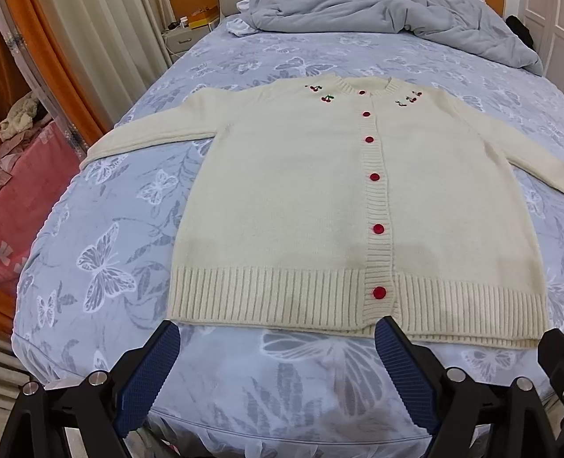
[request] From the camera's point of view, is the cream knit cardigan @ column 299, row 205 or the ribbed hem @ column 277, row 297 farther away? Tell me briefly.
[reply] The cream knit cardigan, it's more distant.
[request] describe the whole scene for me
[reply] A cream cardigan with red buttons is laid out flat, sleeves spread, on a bed with a pale blue-grey butterfly-print cover. A grey blanket or duvet is bunched up at the far end, and curtains hang on the left. Dark gripper fingers show along the bottom edge.
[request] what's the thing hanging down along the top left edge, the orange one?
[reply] It looks like an orange curtain, hanging next to paler curtain fabric.
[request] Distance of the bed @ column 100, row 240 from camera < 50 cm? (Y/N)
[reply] Y
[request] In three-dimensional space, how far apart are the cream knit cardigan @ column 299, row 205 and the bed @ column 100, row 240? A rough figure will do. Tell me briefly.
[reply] They're about 31 cm apart.
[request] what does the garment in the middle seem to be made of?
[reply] Knitted fabric, maybe wool or cotton
